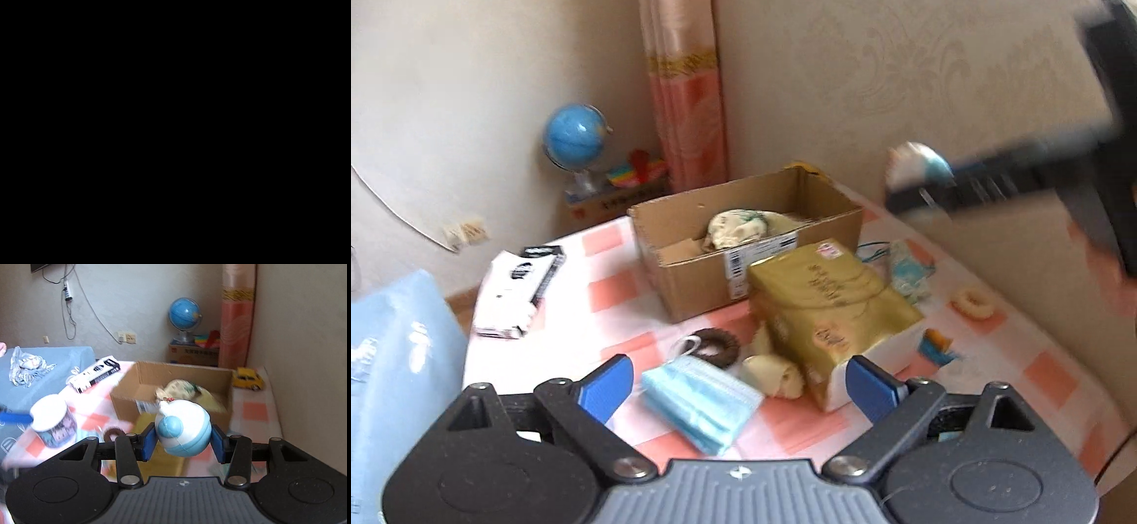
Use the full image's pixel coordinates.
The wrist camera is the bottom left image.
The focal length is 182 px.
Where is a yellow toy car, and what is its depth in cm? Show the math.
Pixel: (249, 378)
Endpoints: (246, 389), (250, 368)
Apparent size = √((250 - 246)² + (389 - 368)²) = 21 px
Real size ≈ 5.3 cm
Depth = focal length × real size / apparent size = 182 × 5.3 / 21 = 45.9 cm
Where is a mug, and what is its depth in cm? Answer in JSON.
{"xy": [53, 421], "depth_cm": 27.1}
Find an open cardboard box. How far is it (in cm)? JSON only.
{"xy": [171, 374], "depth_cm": 41.9}
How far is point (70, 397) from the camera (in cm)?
42.7
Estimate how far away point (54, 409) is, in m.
0.289
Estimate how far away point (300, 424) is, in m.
0.255
